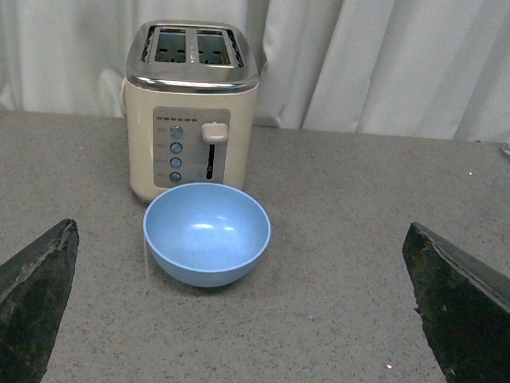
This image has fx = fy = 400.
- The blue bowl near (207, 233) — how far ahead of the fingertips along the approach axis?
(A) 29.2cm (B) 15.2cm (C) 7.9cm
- (A) 29.2cm
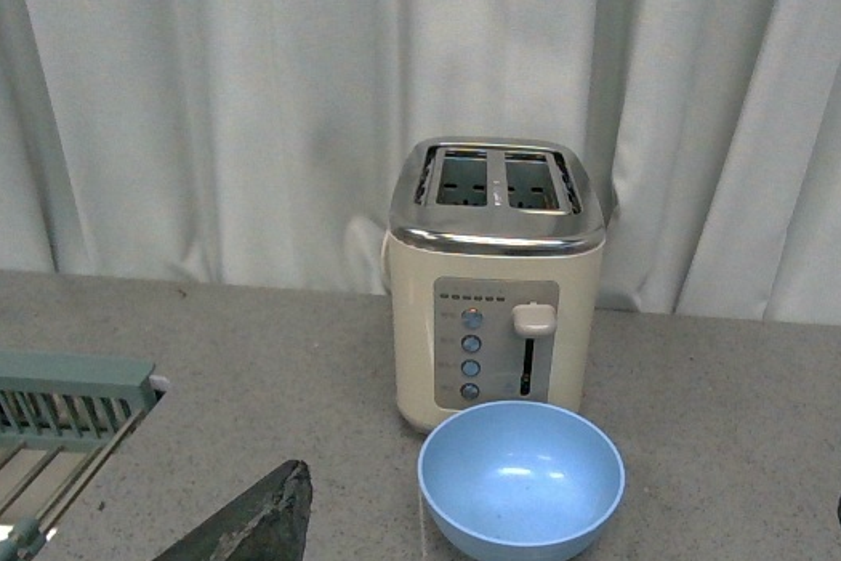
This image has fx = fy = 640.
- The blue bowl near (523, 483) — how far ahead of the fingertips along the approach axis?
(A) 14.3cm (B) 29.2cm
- (B) 29.2cm
